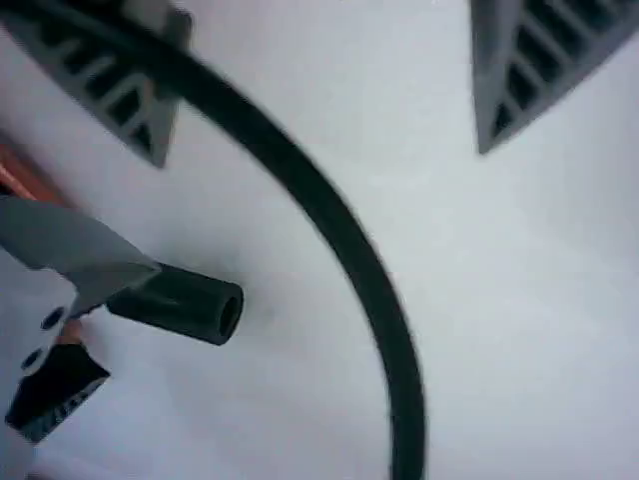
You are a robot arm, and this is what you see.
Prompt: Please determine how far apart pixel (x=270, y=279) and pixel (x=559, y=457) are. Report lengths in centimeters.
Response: 18.7cm

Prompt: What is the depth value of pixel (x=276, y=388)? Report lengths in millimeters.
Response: 217mm

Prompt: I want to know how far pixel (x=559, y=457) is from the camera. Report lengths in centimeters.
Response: 25.0cm

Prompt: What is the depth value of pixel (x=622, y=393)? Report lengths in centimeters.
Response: 27.3cm

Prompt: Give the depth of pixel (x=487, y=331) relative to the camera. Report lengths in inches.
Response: 10.3in

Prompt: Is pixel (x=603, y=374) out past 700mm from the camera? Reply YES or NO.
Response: NO

